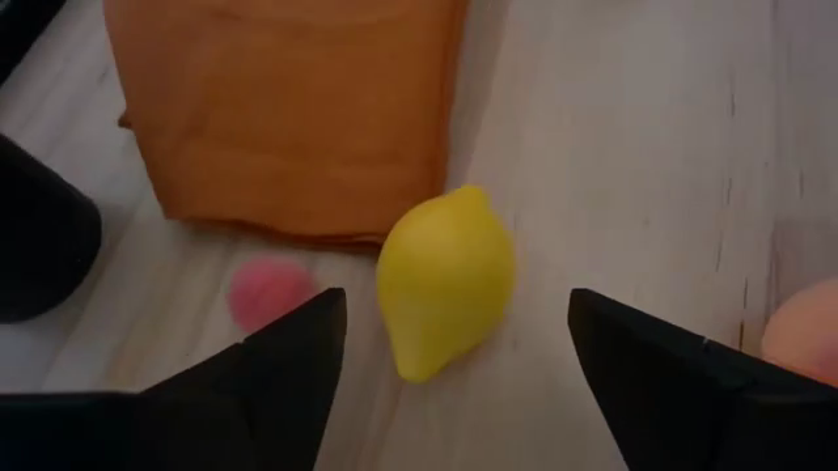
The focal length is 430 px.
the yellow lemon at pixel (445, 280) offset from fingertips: 0.3 centimeters left, then 0.4 centimeters up, then 1.1 centimeters forward
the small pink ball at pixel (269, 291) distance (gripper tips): 7.1 centimeters
